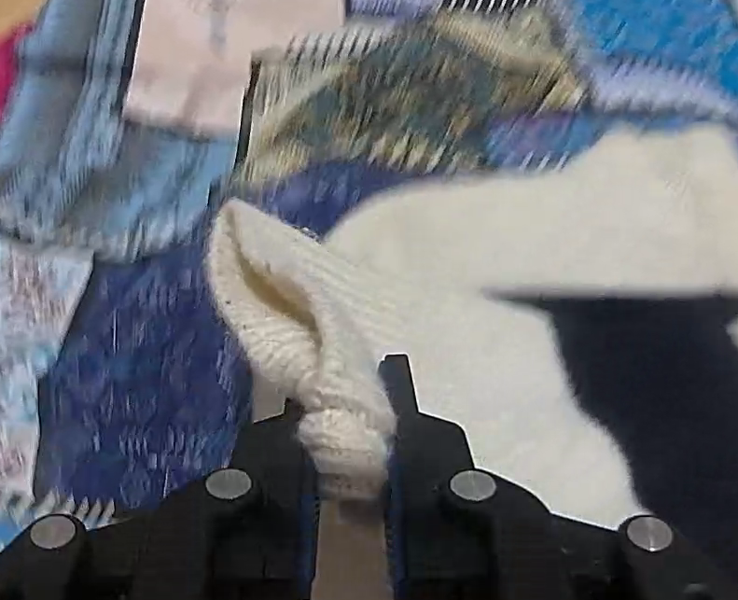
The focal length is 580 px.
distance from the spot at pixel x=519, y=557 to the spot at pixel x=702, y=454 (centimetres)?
My estimate is 15.8 centimetres.

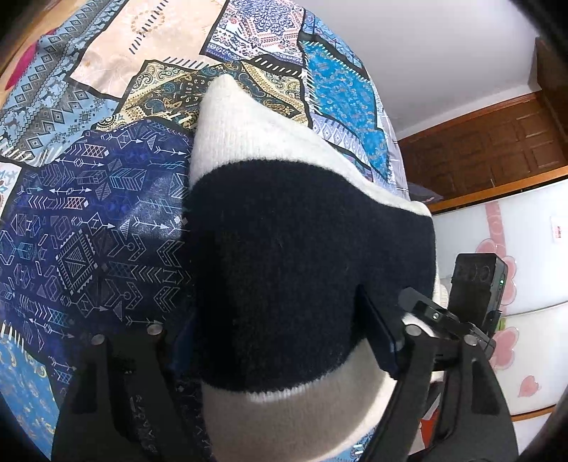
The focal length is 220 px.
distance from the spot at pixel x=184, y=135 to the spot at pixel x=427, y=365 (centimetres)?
My estimate is 18.9 centimetres.

